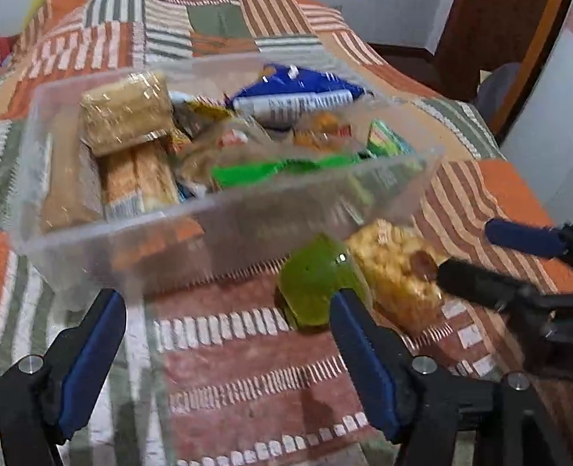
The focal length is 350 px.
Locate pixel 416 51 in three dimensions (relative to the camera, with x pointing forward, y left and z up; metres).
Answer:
(2.045, -0.933, 1.187)

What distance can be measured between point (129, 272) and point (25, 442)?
0.127 meters

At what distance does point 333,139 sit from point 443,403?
165mm

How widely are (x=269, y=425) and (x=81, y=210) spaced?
0.141 meters

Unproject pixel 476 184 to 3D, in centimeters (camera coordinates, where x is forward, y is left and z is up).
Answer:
(30.9, -18.9, 4.2)

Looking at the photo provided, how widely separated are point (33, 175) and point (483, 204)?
14.09 inches

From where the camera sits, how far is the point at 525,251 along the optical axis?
0.620ft

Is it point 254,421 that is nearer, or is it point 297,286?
point 254,421

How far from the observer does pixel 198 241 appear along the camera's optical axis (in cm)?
16.7

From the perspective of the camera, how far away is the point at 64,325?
165 mm

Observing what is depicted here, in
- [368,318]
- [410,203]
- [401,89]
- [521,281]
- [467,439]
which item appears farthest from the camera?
[401,89]

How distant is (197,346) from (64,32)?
20.76 inches

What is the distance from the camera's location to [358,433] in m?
0.153

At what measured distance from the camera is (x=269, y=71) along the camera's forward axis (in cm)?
25.9

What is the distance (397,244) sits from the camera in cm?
21.2

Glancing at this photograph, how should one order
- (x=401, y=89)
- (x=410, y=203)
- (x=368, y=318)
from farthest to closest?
(x=401, y=89) → (x=410, y=203) → (x=368, y=318)

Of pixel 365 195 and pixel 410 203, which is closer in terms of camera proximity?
pixel 365 195

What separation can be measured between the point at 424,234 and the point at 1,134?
37.4 centimetres

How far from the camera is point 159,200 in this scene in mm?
177

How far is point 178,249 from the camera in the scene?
16.6 centimetres

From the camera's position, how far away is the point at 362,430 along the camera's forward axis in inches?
6.06

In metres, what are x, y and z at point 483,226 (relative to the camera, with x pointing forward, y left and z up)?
(0.279, -0.177, 0.002)
